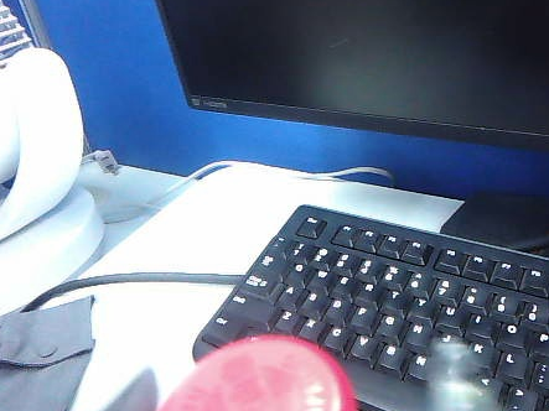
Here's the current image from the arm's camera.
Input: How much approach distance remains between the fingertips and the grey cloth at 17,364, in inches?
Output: Around 7.0in forward.
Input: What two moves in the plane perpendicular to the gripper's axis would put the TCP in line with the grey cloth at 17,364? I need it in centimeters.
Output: It's 22.1cm to the left and 24.4cm down.
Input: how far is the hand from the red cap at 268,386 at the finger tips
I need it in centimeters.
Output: About 0.8cm.
